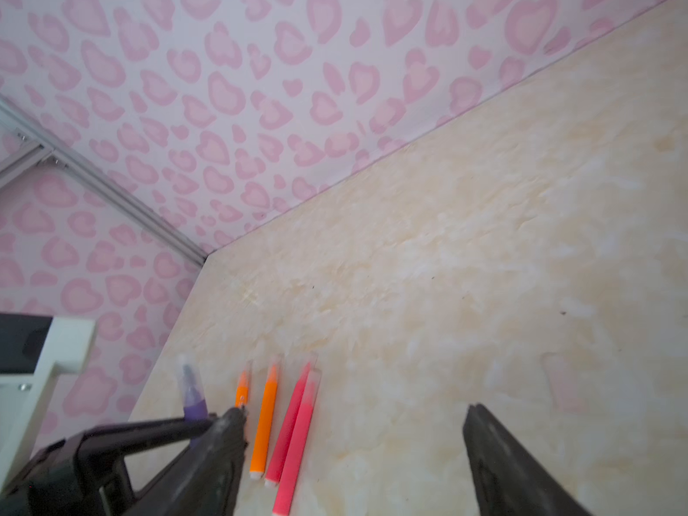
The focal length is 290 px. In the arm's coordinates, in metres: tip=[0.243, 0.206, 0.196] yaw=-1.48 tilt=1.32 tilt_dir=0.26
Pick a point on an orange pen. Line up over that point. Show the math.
Orange pen: at (270, 393)
Where the gripper would land: (500, 503)
Offset right in the picture ≈ -0.241 m
Offset up in the picture ≈ 0.122 m
Picture right, in the arm's axes = (cos(yaw), sin(yaw)) = (cos(-1.48), sin(-1.48)) = (0.091, -0.996)
Picture up, in the arm's axes = (-sin(yaw), cos(yaw)) = (0.996, 0.091)
Move = offset right * picture right + offset up * picture up = -0.241 * (0.091, -0.996) + 0.122 * (0.996, 0.091) = (0.100, 0.251) m
Goal = tip + move = (0.243, 0.206) + (0.100, 0.251) = (0.343, 0.457) m
Distance to move = sqrt(0.100^2 + 0.251^2) = 0.270 m
Lined up before moving (within 0.02 m)? 0.270 >= 0.02, so no
